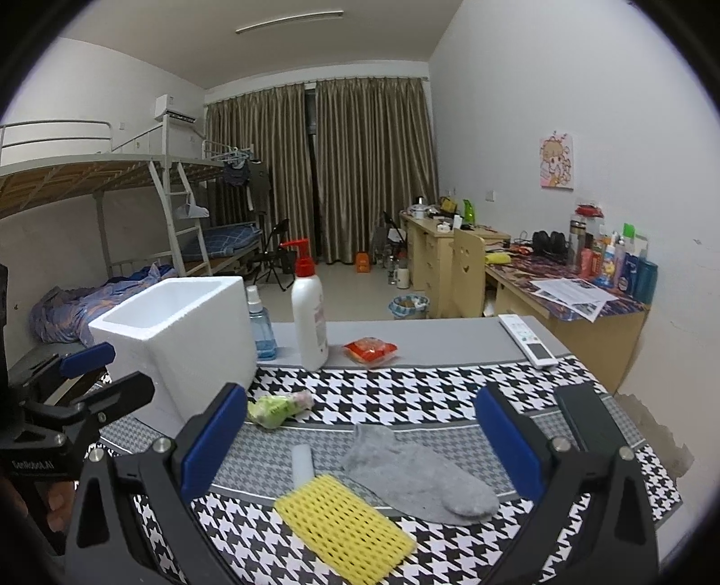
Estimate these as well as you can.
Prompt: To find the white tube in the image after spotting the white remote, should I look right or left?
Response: left

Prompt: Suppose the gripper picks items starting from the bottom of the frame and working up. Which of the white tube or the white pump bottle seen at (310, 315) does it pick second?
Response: the white pump bottle

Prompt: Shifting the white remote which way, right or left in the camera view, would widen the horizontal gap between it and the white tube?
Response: right

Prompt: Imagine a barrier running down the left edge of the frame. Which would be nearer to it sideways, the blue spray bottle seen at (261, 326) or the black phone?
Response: the blue spray bottle

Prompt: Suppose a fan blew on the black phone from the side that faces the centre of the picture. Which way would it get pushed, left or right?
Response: right

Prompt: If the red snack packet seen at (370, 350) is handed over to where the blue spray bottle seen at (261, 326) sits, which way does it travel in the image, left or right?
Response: left

